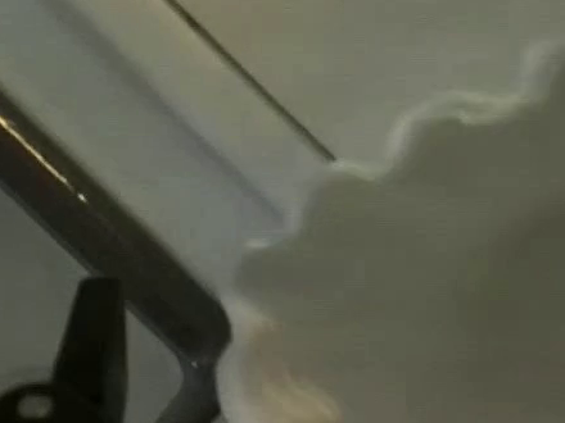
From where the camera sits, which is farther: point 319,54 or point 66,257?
point 66,257

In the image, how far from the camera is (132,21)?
205mm

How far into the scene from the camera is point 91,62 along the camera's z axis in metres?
0.21

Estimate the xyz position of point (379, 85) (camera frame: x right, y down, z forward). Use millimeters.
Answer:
(20, -27, 200)

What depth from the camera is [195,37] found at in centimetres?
20.4

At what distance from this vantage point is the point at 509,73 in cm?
19.5

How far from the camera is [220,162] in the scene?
8.47 inches

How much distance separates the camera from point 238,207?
0.22 metres

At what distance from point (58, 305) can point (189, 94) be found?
3.59 inches

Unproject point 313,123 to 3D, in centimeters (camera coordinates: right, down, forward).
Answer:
(0.7, -1.9, 20.5)

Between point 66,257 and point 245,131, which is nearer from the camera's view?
point 245,131

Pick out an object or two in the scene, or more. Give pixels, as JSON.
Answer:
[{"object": "fluted white filter", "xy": [509, 277]}]

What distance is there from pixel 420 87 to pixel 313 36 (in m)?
0.03

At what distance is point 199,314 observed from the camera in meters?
0.22

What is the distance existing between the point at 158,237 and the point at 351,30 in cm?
6.8

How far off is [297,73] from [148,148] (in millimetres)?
40

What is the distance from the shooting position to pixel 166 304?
0.735ft
